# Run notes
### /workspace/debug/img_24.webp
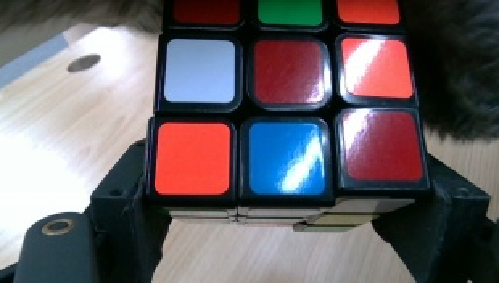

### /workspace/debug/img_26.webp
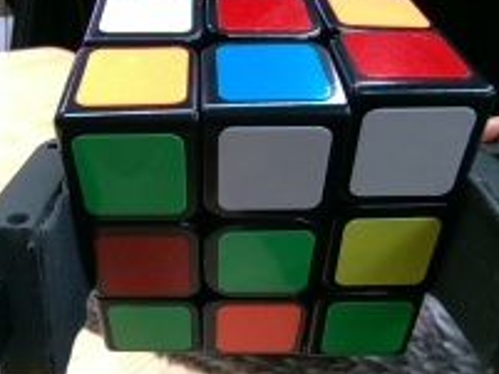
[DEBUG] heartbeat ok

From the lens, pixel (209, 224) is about 8 cm away.
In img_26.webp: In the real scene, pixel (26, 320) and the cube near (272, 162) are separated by 4 cm, point to point.
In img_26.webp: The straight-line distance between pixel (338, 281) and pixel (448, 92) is 4 cm.
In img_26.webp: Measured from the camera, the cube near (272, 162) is 8 cm away.
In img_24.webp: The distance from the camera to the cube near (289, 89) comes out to 8 cm.
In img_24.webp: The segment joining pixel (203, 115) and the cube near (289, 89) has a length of 2 cm.
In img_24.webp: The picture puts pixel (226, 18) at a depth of 8 cm.
